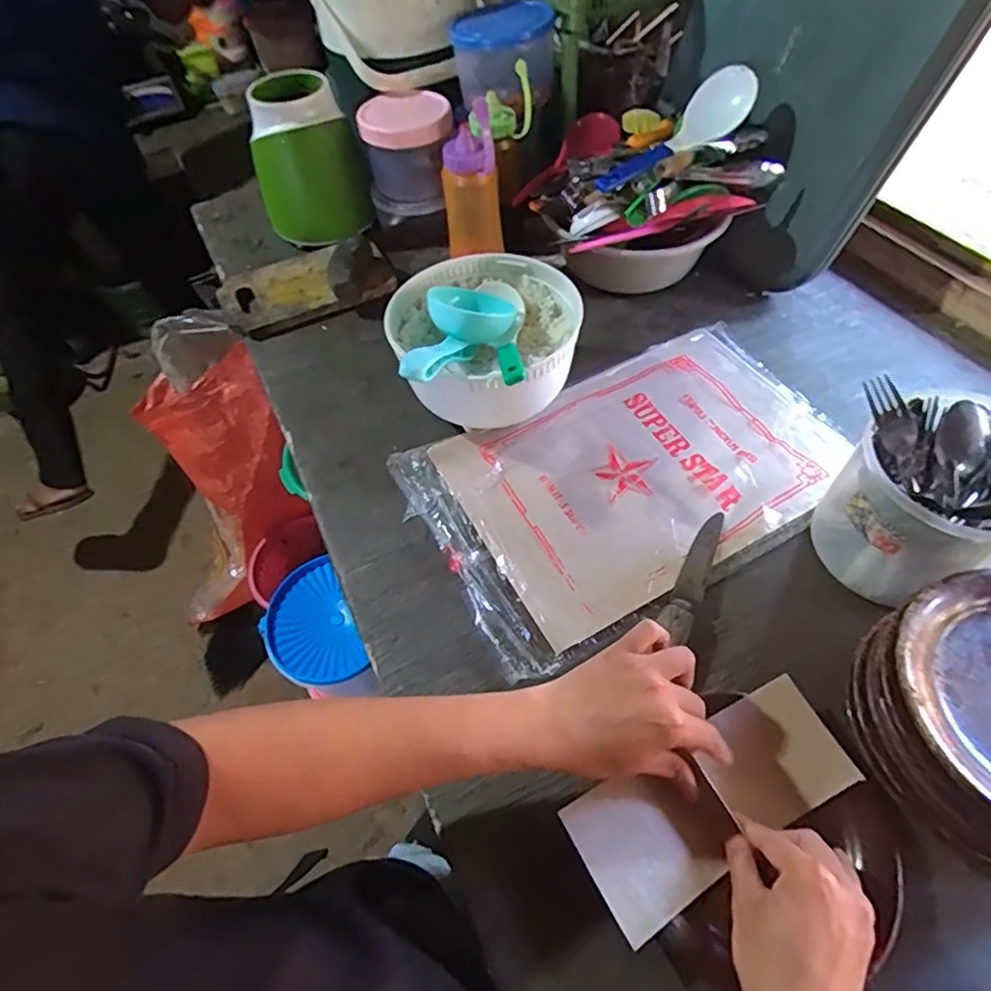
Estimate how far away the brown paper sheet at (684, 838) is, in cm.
42.6
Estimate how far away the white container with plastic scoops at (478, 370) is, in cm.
63.5
